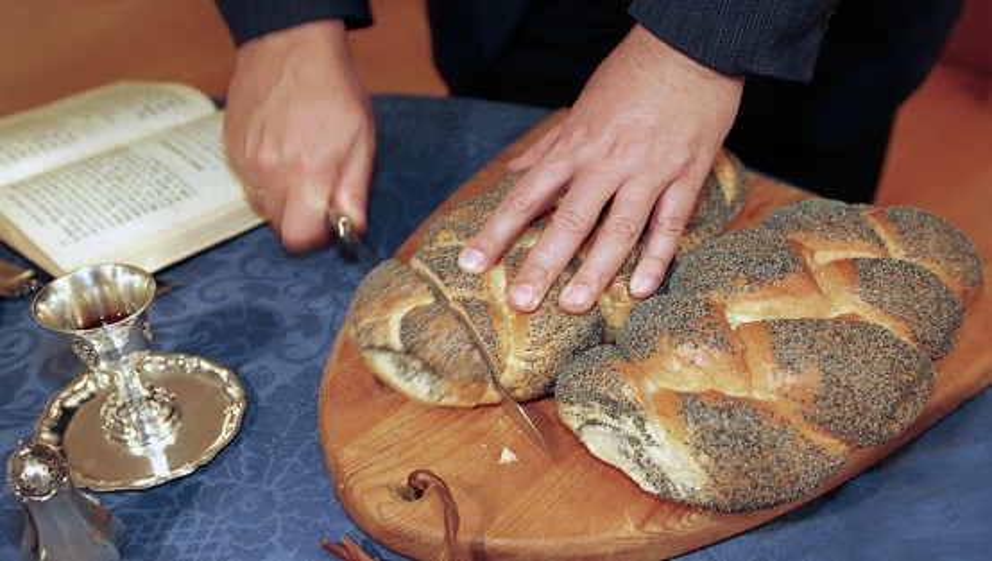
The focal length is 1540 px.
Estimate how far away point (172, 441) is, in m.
1.02
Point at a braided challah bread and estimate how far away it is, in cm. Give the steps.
Location: (774, 353)
Opposite edges: (591, 450), (971, 250)
Size in the image = √((971 − 591)² + (450 − 250)²) = 429 px
Real size ≈ 26.2 cm
Distance = focal length × real size / size in the image = 1540 × 26.2 / 429 = 94.1 cm
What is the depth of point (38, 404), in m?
1.07
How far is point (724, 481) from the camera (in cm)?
90.8
